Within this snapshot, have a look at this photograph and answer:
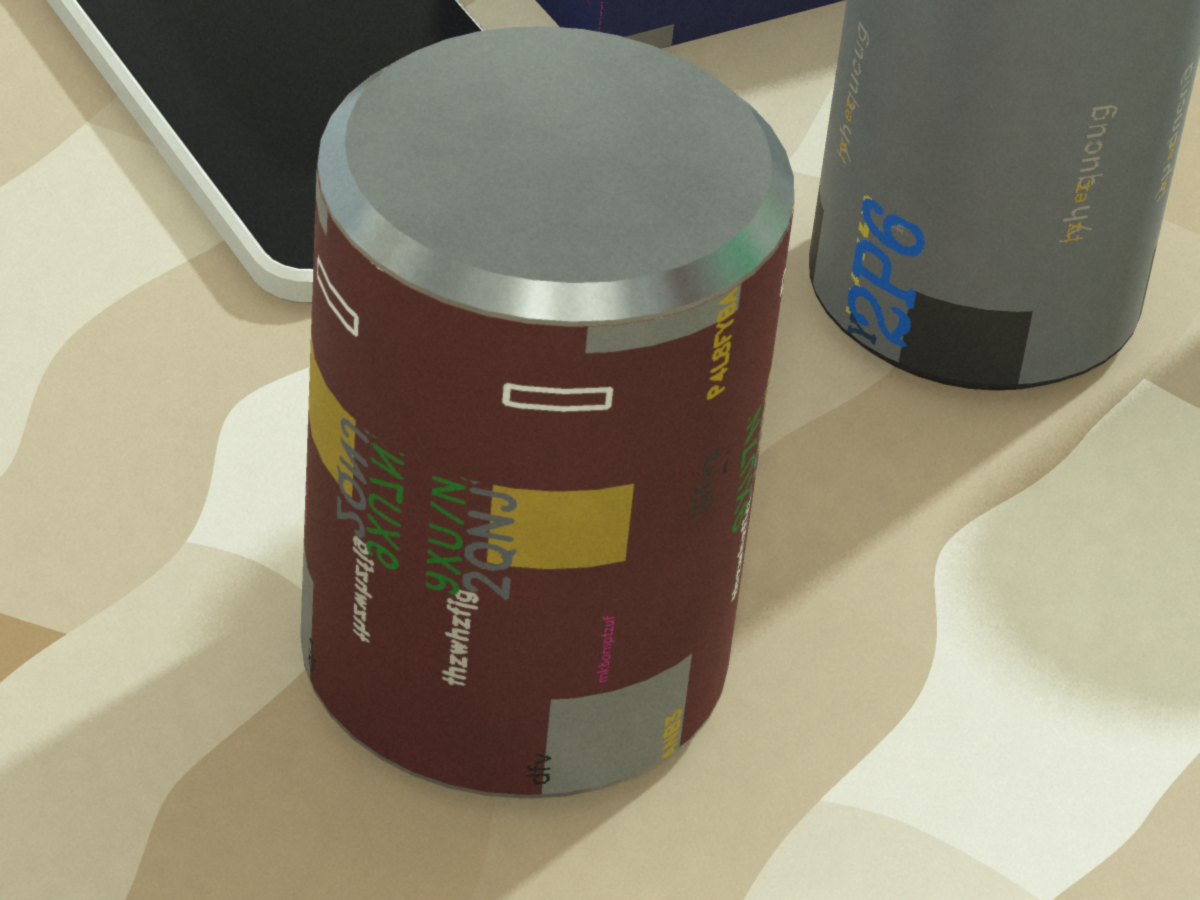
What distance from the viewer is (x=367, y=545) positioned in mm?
581

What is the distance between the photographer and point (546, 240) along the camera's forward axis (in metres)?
0.545

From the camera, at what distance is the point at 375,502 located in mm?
574

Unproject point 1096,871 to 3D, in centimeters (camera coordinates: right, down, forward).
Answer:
(8.3, 7.0, 60.8)

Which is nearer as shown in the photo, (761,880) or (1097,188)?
(761,880)

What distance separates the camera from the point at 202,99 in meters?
0.737

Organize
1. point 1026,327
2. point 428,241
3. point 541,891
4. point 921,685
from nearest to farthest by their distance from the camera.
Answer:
point 428,241 → point 541,891 → point 921,685 → point 1026,327

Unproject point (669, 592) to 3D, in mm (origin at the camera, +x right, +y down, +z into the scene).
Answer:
(11, 23, 584)

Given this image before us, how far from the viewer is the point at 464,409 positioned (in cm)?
55.2

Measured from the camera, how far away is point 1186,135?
76.9 cm

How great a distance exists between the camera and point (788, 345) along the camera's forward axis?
706 mm

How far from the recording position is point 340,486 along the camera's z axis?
22.87 inches

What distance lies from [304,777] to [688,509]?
0.281 ft

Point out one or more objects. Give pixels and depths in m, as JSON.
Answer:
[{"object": "can", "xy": [536, 405], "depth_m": 0.548}]

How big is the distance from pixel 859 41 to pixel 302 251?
0.380 ft

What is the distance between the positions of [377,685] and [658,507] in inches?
2.44

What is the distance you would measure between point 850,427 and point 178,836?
162 mm

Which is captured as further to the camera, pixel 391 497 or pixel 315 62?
pixel 315 62
